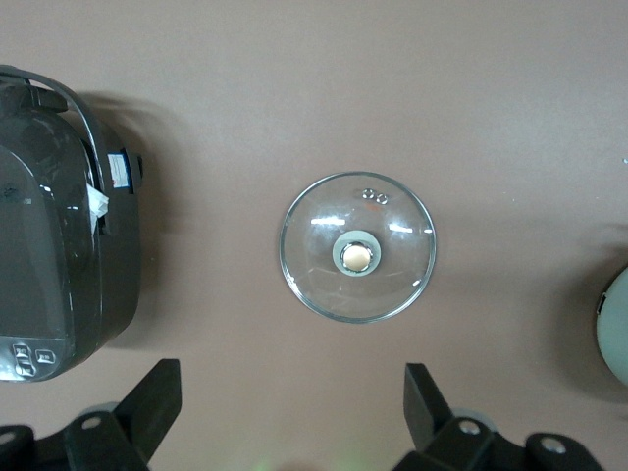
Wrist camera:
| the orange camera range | not in view |
